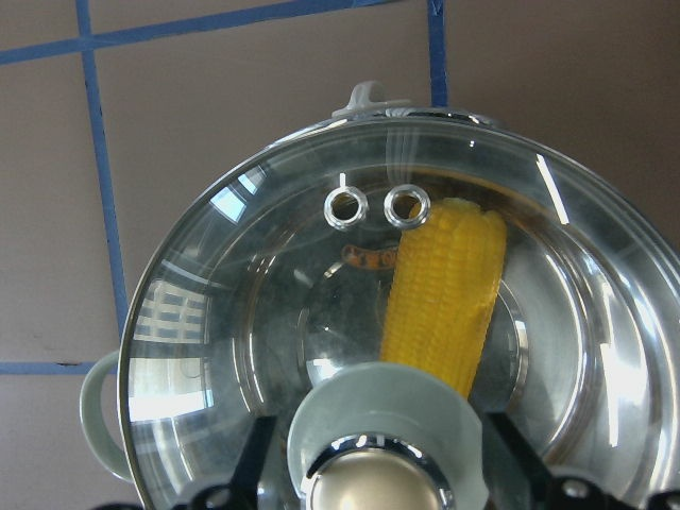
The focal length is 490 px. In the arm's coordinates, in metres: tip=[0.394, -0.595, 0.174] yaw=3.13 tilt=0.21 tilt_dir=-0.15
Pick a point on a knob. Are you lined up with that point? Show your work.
Knob: at (373, 490)
Where the gripper would land: (379, 436)
Gap right in the image ≈ 0.000 m
Gap up in the image ≈ -0.008 m
Image right, in the arm's axes = (cos(yaw), sin(yaw)) = (cos(3.13), sin(3.13)) = (-1.000, 0.012)
Image up, in the arm's axes = (-sin(yaw), cos(yaw)) = (-0.012, -1.000)
Move = gap right × image right + gap up × image up = 0.000 × (-1.000, 0.012) + (-0.008) × (-0.012, -1.000) = (0.000, 0.008) m
New position = tip + move = (0.394, -0.595) + (0.000, 0.008) = (0.394, -0.587) m
Length of the move = √(0.000² + 0.008²) = 0.008 m
Lined up (within 0.02 m)? 0.008 < 0.02, so yes
